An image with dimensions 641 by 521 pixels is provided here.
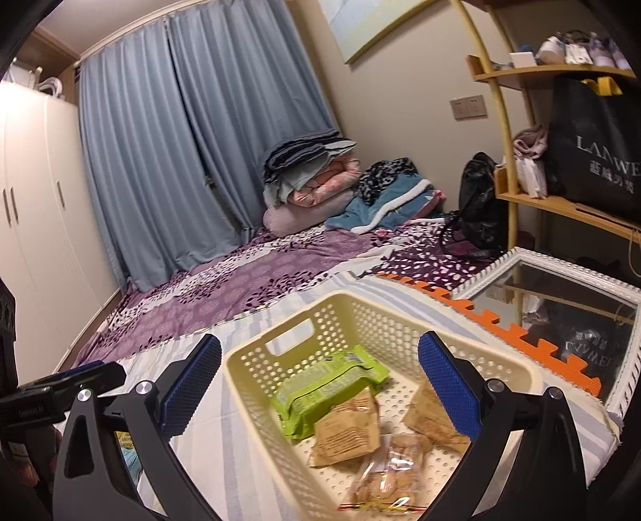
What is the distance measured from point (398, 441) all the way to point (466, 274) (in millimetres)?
565

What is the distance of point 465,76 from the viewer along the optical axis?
602 mm

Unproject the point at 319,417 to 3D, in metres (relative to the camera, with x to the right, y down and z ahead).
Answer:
(0.000, 0.177, 0.248)

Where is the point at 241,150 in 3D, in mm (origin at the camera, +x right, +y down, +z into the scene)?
(-521, -758, 1471)

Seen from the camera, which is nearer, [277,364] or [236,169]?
[277,364]

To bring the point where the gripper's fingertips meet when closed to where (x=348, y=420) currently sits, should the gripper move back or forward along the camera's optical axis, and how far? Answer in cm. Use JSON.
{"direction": "forward", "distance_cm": 6.2}

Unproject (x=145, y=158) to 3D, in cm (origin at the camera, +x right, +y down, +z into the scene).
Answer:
(-113.2, -68.8, 119.9)

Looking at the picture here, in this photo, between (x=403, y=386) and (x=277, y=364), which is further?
(x=277, y=364)

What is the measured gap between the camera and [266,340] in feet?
0.981

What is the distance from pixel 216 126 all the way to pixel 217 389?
61.43 inches

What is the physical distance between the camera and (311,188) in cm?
133.2

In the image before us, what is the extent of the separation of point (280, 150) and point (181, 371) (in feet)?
4.334

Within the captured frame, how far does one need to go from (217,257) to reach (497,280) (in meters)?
1.495

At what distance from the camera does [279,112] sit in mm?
1500

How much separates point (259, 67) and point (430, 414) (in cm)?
197.8

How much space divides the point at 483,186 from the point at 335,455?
791 mm

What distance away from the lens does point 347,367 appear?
0.283 meters

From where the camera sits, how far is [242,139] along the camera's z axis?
4.864ft

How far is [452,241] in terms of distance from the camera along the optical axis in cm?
78.5

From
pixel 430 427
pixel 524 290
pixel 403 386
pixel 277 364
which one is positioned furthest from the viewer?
pixel 524 290

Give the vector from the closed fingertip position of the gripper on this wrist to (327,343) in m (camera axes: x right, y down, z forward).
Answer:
(0.010, 0.078, 0.214)

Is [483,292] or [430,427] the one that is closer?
[430,427]

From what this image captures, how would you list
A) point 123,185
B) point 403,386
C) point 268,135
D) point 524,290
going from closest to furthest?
point 403,386 → point 524,290 → point 123,185 → point 268,135

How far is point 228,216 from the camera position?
149.7 centimetres

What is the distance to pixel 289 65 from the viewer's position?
1.328 metres

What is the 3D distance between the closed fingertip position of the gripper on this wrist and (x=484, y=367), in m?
0.157

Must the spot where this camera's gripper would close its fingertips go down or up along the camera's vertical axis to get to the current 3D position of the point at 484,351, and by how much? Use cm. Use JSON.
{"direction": "down", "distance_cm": 3.7}
